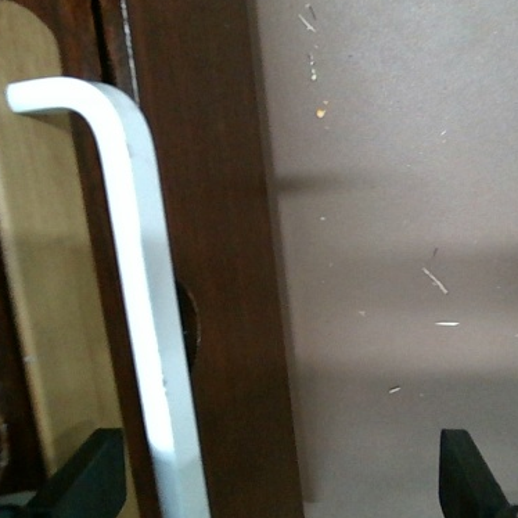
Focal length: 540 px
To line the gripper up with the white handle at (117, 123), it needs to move 3.7 centimetres left.
